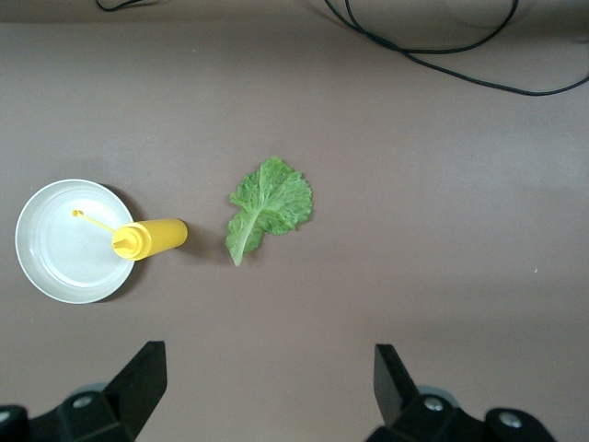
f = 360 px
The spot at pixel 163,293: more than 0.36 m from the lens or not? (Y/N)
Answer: Y
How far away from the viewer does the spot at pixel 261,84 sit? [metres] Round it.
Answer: 0.56 m
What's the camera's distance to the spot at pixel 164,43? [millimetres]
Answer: 566 mm
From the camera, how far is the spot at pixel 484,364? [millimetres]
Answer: 566 mm
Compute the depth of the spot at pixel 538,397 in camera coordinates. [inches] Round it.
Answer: 22 in
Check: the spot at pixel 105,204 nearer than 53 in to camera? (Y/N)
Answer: Y
